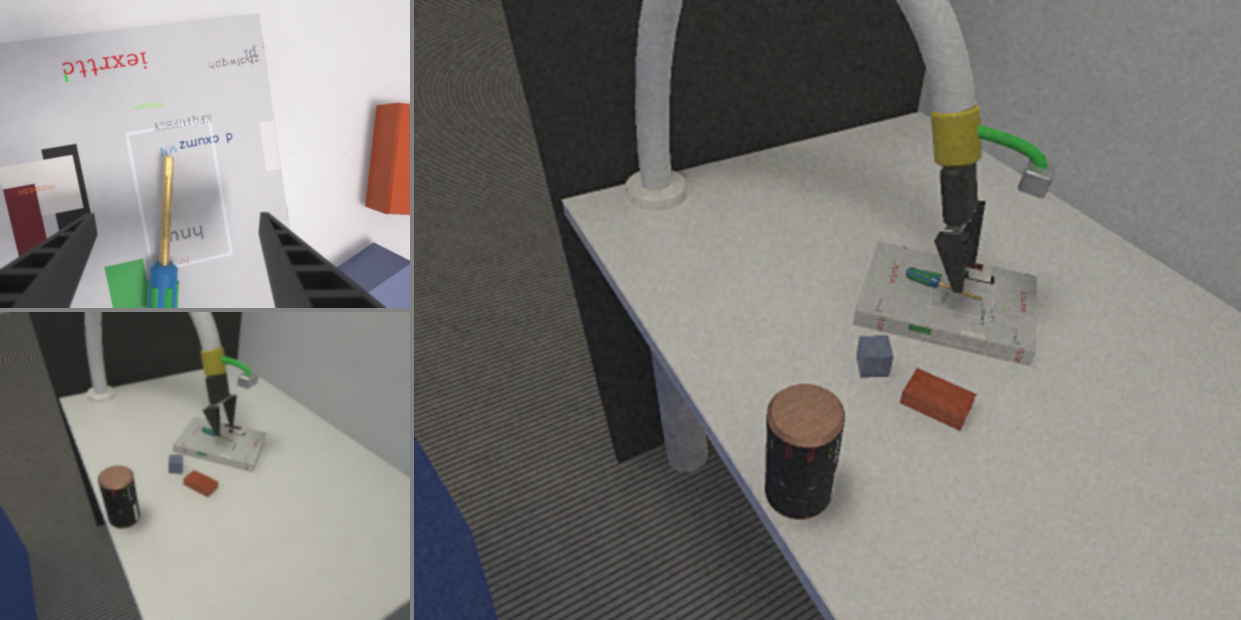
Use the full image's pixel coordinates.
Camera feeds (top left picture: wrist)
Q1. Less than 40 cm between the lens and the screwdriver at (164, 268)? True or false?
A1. true

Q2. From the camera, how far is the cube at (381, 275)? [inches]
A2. 7.5

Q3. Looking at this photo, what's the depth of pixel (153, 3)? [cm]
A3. 18.5

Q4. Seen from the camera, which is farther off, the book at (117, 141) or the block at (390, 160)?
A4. block

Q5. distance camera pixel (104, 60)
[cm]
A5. 15.9

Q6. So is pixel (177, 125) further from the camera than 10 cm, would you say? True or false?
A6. true

